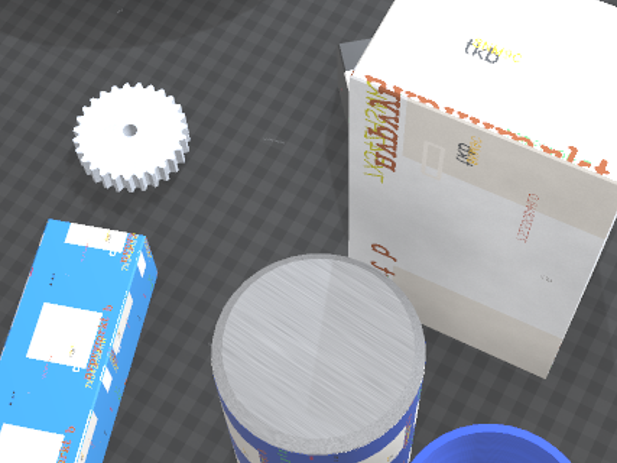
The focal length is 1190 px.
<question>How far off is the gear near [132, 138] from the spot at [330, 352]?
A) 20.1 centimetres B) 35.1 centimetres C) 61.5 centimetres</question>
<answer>A)</answer>
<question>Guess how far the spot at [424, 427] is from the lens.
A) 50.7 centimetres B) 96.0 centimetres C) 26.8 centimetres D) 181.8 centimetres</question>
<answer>A)</answer>
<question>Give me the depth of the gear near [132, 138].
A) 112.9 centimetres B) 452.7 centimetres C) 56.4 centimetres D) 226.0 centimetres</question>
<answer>C)</answer>
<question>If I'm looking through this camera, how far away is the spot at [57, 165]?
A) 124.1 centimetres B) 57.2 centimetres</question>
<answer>B)</answer>
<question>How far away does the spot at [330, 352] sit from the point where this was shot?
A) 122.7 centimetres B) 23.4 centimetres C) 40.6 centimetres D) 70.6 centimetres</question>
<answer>C)</answer>
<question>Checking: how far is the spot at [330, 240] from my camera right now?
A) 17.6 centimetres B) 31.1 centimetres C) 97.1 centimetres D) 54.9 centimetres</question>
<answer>D)</answer>
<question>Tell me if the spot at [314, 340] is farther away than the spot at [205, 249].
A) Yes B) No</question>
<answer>B)</answer>
